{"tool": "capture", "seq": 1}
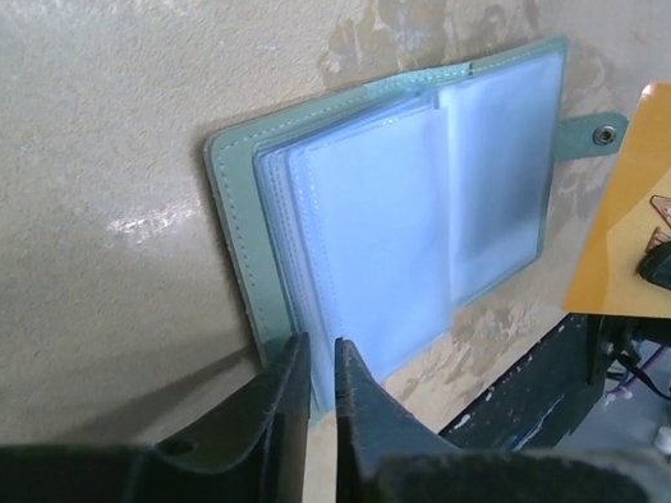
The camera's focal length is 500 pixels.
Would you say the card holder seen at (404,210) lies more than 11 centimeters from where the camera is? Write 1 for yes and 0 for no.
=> 1
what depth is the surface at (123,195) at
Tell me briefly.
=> 11.6 centimeters or so.
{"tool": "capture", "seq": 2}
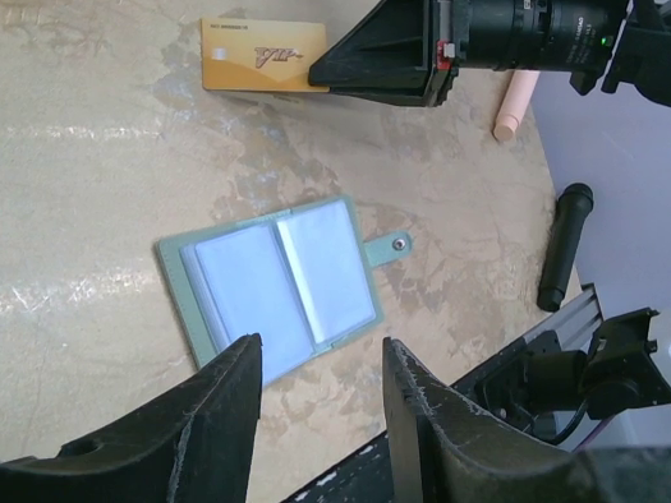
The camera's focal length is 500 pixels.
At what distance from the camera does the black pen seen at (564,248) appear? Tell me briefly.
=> Maybe 65.9 centimeters.
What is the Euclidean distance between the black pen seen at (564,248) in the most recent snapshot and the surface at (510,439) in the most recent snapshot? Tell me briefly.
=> My estimate is 64.9 centimeters.
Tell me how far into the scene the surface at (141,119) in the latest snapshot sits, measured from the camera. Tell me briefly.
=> I'd estimate 29.7 centimeters.
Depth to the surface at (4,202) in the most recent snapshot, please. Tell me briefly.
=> Somewhere near 23.8 centimeters.
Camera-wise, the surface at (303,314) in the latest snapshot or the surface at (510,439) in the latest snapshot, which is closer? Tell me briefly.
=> The surface at (510,439) in the latest snapshot is the nearer one.
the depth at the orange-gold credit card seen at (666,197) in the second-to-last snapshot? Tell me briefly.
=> 16.7 centimeters.
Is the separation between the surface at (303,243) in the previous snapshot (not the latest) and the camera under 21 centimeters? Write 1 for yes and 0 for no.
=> 1
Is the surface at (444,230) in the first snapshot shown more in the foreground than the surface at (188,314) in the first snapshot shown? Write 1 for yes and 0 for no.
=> 0
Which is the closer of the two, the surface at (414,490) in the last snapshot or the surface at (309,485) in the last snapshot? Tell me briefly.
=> Pretty sure it's the surface at (414,490) in the last snapshot.
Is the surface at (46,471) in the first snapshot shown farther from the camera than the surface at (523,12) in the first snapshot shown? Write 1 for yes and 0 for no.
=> 0
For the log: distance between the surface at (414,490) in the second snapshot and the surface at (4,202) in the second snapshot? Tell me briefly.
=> About 24.0 centimeters apart.
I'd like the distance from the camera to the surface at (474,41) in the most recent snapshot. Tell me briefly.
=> The surface at (474,41) in the most recent snapshot sits about 33.0 centimeters away.
